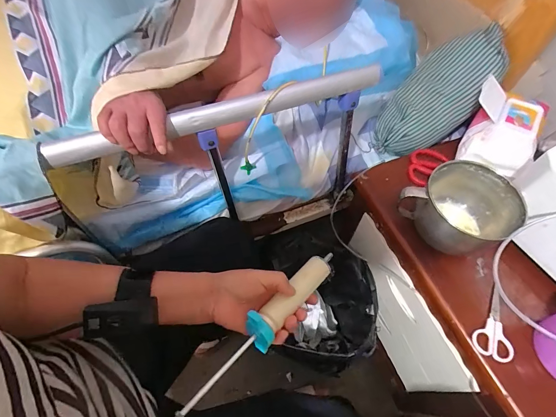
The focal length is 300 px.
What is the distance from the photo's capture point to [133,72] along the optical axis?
422 mm

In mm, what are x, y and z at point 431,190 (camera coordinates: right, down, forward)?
(279, -32, 548)

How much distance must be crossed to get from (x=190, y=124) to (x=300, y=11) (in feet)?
1.88

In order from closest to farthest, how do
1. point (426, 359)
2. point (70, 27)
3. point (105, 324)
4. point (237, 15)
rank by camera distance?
1. point (105, 324)
2. point (70, 27)
3. point (426, 359)
4. point (237, 15)

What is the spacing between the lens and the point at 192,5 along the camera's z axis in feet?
1.89

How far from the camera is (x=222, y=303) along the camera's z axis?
375 mm

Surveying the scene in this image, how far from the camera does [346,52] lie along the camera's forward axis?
0.79 m

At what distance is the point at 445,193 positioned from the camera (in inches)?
21.44

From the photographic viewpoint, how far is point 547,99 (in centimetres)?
60.5

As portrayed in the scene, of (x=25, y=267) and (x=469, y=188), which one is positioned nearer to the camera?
(x=25, y=267)

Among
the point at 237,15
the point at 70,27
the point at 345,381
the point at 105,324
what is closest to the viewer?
the point at 105,324

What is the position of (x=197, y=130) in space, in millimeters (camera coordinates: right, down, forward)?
(-116, -113, 439)

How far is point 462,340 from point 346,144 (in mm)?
388

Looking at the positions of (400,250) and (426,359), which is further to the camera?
(426,359)

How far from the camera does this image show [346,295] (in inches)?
29.18

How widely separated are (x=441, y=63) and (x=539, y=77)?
0.19m

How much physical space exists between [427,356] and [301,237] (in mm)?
373

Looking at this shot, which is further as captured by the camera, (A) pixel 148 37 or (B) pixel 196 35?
(B) pixel 196 35

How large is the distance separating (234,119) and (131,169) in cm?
23.7

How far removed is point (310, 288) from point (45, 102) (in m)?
0.53

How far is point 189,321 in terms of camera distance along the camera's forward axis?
1.225 ft

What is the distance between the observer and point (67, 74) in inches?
20.46

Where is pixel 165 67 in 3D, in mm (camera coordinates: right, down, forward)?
(-171, -215, 462)
